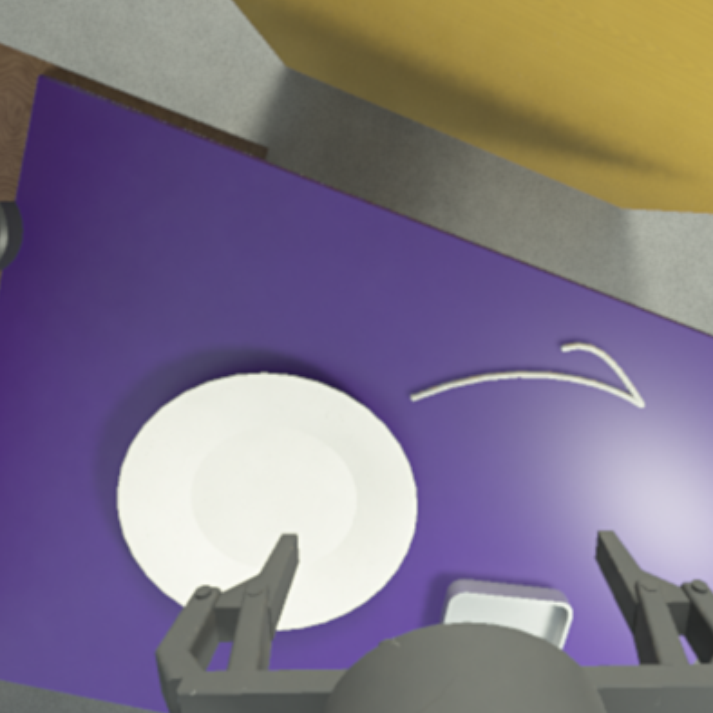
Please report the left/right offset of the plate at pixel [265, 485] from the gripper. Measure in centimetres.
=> 15.1 to the left
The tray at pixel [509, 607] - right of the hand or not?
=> Yes
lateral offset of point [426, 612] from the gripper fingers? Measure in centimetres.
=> 0.7 to the left
